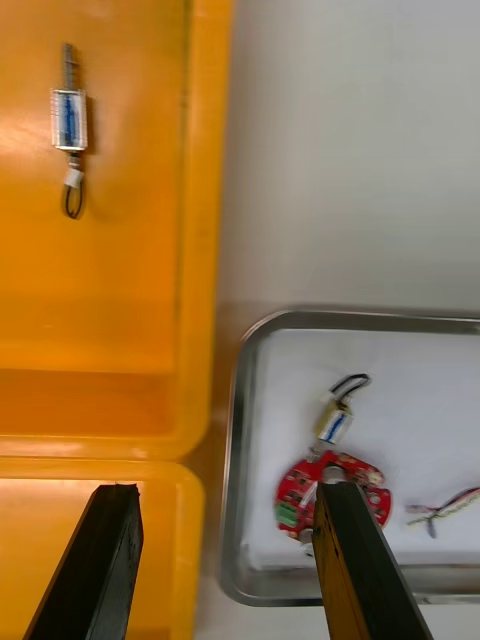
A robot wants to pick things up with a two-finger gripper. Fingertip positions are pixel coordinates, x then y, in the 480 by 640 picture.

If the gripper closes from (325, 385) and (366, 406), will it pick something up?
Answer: No

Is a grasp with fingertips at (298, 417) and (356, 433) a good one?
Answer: Yes

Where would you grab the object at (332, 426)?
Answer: [[309, 411], [352, 428]]

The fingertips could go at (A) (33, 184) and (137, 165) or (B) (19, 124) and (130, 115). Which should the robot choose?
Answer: B

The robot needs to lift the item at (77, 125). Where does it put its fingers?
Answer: [[41, 123], [109, 125]]

